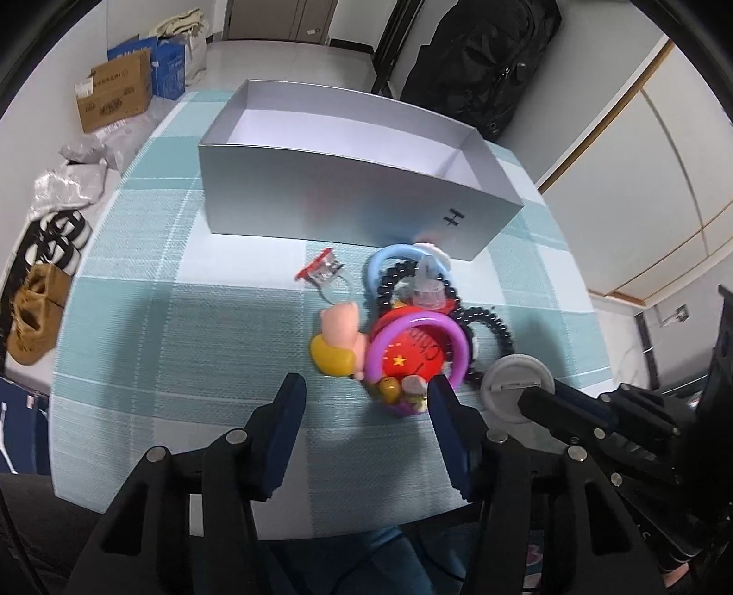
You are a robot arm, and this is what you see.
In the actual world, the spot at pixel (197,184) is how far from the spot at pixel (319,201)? About 4 in apart.
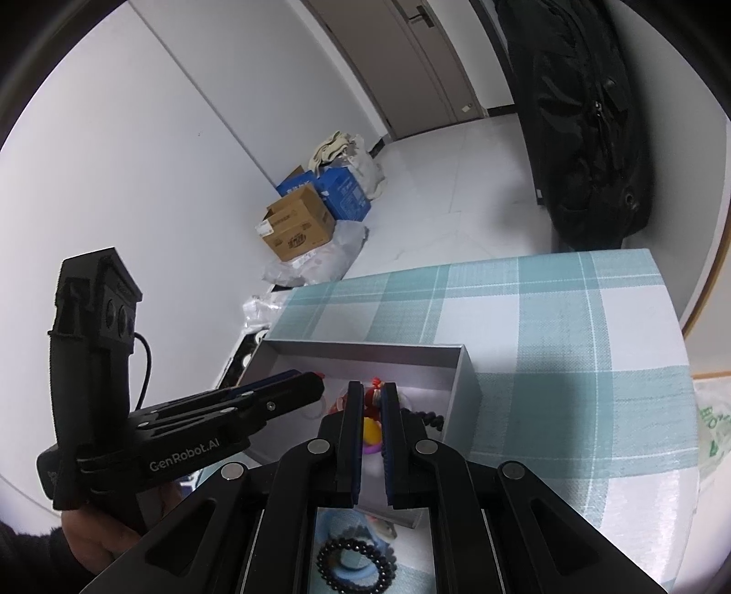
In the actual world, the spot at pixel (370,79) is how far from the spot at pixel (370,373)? About 98 in apart.
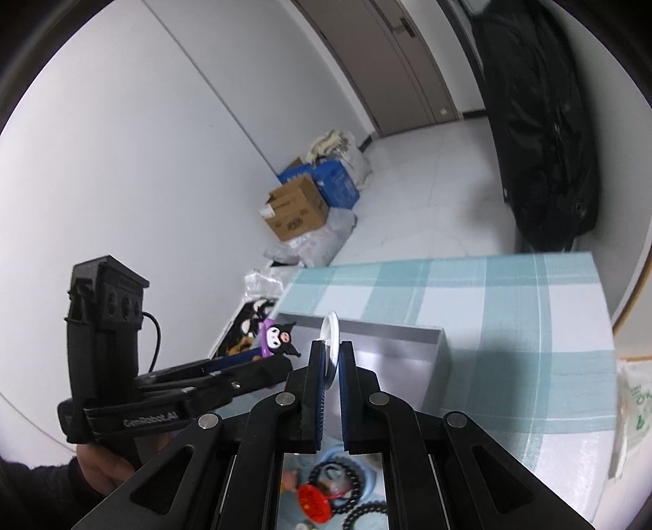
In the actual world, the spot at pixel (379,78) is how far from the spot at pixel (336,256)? About 73 in apart.
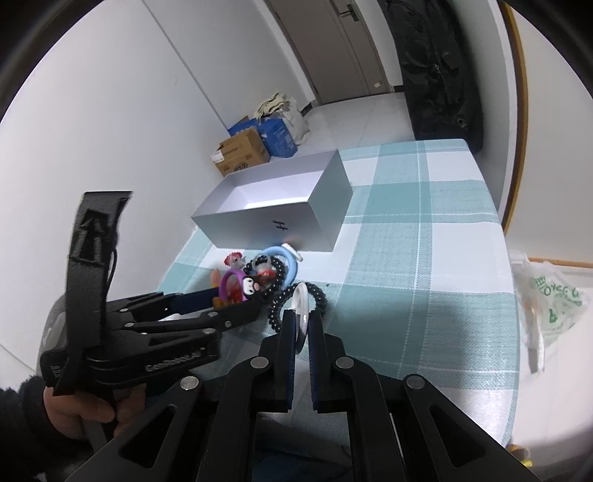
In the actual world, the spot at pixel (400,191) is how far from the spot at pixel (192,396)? About 10 in apart.
